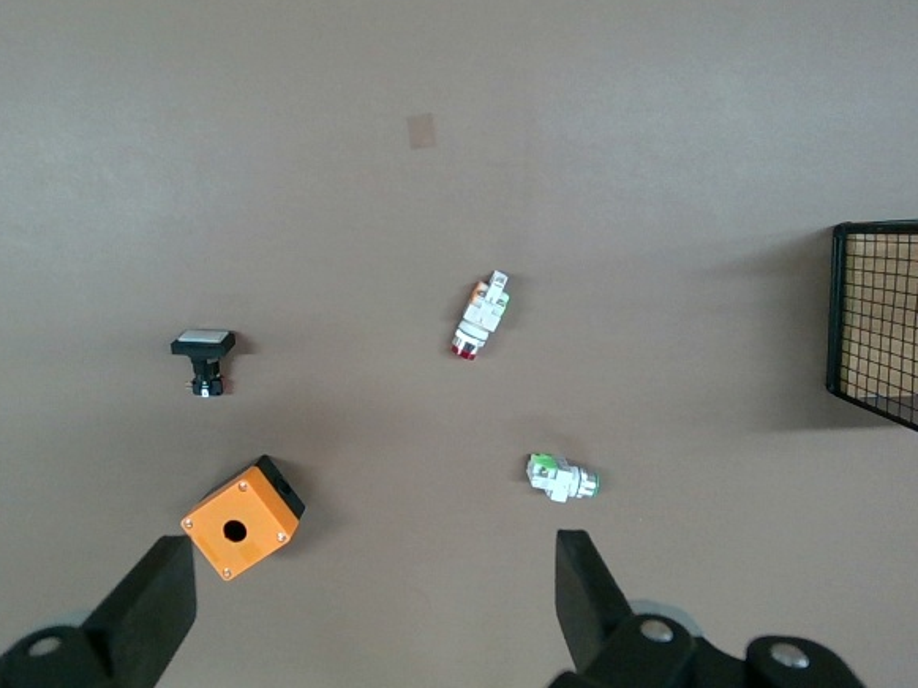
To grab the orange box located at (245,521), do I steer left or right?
Left.
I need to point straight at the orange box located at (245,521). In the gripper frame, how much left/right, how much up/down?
0.144 m to the left, then 0.155 m down.
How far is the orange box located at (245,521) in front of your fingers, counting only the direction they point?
0.370 m.
